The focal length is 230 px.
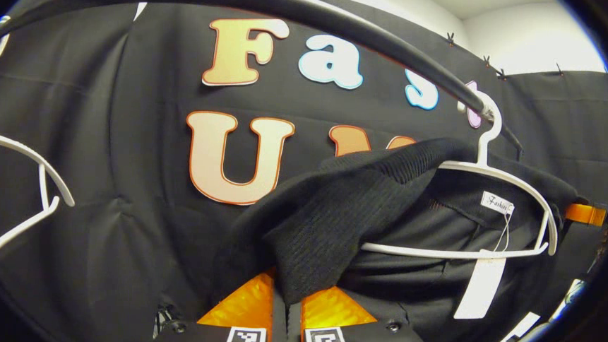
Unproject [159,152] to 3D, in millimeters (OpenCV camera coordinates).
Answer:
(-513, -72, 682)

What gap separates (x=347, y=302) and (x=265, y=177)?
25.65 inches

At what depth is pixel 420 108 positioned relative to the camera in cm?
84.0

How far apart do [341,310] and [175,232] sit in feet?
2.71

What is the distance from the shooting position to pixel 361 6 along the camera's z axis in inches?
30.00

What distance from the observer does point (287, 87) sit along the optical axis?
718mm

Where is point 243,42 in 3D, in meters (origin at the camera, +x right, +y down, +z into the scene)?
(-0.206, -0.522, 0.662)

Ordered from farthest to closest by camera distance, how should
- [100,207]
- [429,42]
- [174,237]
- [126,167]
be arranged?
[429,42] → [174,237] → [126,167] → [100,207]

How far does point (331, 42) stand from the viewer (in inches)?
29.19

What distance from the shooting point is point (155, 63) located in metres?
0.60

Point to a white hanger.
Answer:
[513, 177]

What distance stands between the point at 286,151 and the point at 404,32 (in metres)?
0.87

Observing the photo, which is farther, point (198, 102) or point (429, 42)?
point (429, 42)

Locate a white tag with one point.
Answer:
(481, 287)

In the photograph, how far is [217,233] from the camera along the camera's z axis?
744 millimetres

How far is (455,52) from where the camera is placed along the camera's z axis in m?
0.89

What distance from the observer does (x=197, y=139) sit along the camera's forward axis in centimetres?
67.2

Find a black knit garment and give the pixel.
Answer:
(344,217)

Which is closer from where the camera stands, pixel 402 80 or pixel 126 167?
pixel 126 167

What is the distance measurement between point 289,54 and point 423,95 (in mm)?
595
